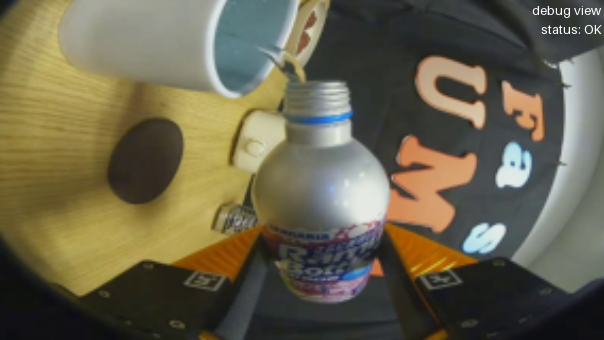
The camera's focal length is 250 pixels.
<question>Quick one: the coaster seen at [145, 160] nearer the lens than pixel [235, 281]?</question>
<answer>No</answer>
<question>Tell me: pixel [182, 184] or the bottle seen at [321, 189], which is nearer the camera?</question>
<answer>The bottle seen at [321, 189] is closer to the camera.</answer>
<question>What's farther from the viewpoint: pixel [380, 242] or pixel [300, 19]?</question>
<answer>pixel [300, 19]</answer>
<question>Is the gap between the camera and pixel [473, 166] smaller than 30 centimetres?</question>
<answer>No</answer>
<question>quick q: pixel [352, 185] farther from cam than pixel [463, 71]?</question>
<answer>No</answer>
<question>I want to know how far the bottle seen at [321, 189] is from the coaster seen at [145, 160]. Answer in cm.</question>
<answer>Best guess: 17.5 centimetres.</answer>
